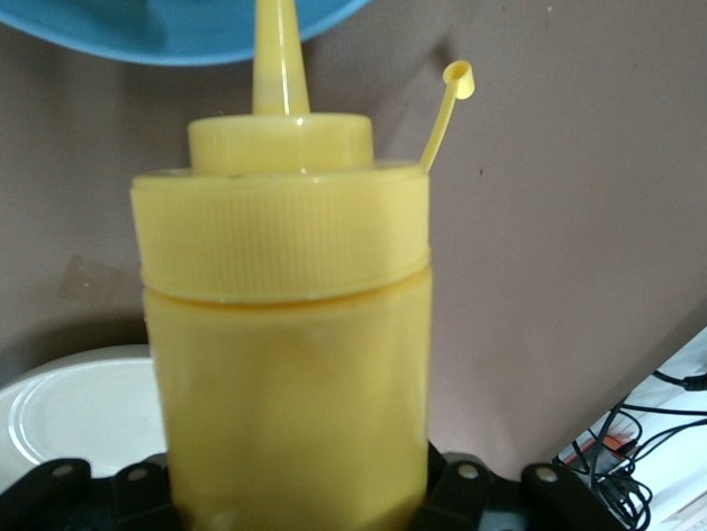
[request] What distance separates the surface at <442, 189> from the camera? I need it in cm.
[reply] Roughly 22.6 cm.
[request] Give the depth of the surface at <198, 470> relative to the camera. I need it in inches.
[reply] Roughly 3.4 in.
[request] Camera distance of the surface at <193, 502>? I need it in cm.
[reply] Roughly 8.8 cm.
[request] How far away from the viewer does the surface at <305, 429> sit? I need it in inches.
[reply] Roughly 2.9 in.
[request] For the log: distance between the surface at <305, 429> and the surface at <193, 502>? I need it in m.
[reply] Roughly 0.035 m.
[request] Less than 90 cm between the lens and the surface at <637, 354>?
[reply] Yes.
